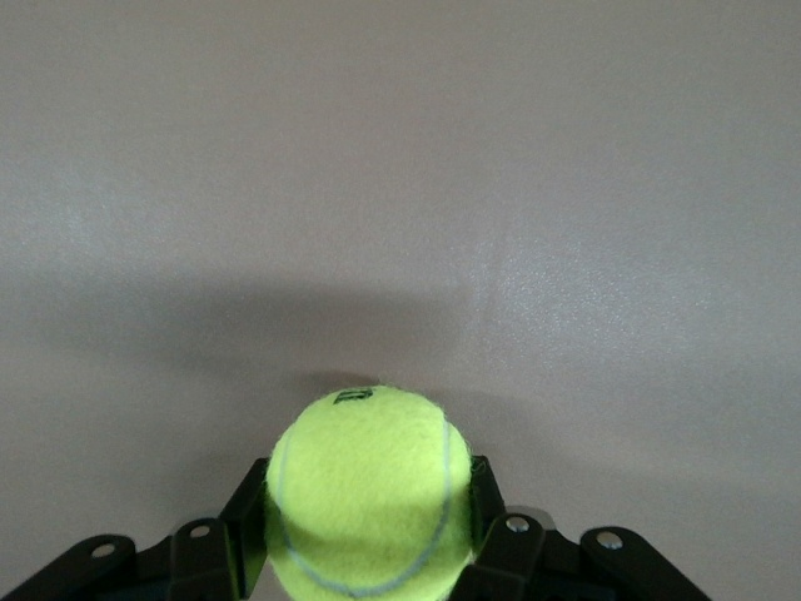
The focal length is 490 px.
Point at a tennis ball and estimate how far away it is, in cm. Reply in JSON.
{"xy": [368, 475], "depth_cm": 12.8}
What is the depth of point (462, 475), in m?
0.136
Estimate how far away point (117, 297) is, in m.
0.191
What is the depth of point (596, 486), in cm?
18.4
